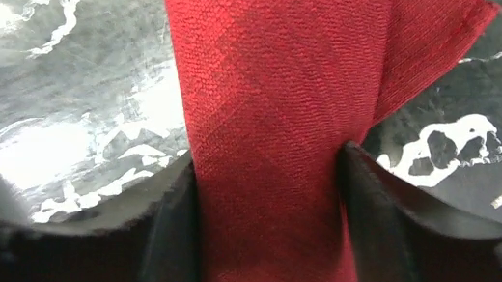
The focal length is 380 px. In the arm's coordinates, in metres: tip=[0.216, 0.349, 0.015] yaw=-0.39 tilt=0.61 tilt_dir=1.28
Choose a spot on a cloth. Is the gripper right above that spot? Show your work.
Cloth: at (315, 9)
Spot straight below the gripper: (277, 148)
Gap right in the image ≈ 0.013 m
Gap up in the image ≈ 0.054 m
Image right, in the arm's axes = (cos(yaw), sin(yaw)) = (cos(-0.39), sin(-0.39)) = (0.925, -0.380)
Image up, in the arm's axes = (-sin(yaw), cos(yaw)) = (0.380, 0.925)
Move = gap right × image right + gap up × image up = 0.013 × (0.925, -0.380) + 0.054 × (0.380, 0.925) = (0.033, 0.045) m
New position = tip + move = (0.216, 0.349) + (0.033, 0.045) = (0.249, 0.394) m
Length of the move = √(0.033² + 0.045²) = 0.056 m
Lined up (within 0.02 m)? 0.056 ≥ 0.02, so no
